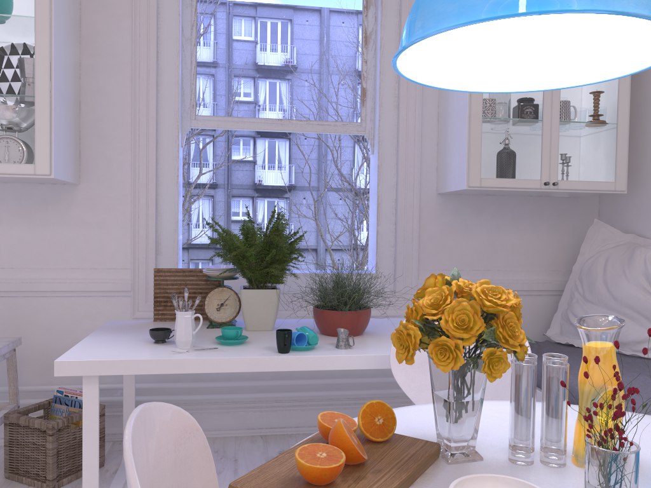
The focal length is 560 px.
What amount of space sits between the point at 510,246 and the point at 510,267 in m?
0.11

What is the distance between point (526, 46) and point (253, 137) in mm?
4928

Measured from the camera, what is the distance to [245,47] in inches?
117

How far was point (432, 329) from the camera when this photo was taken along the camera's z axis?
1.06 m

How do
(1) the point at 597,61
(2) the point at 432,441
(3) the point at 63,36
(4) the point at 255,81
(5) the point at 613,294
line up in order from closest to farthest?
(2) the point at 432,441 → (1) the point at 597,61 → (3) the point at 63,36 → (5) the point at 613,294 → (4) the point at 255,81

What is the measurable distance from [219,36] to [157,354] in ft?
5.88

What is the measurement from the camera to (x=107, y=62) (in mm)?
2719

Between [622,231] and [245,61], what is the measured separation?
216cm

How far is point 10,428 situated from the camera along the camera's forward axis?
7.56ft

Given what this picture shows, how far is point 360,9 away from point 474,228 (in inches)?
52.3

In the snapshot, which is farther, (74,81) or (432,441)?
(74,81)

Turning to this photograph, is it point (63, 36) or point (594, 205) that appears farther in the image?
point (594, 205)

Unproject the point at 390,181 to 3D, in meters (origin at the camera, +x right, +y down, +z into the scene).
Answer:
(0.35, -0.33, 2.99)

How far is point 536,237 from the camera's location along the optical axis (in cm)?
309

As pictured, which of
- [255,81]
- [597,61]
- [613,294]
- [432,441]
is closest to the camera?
[432,441]

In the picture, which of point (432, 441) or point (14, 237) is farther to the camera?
point (14, 237)

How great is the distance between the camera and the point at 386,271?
300 cm

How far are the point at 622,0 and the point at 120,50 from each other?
2.39 meters

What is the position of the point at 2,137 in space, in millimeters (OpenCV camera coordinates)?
(-1315, -433, 2293)

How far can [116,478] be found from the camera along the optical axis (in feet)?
7.53

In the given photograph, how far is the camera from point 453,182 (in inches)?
108

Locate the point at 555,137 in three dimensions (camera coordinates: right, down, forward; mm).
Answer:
(1086, -502, 2657)

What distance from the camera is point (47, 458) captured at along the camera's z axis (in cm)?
220
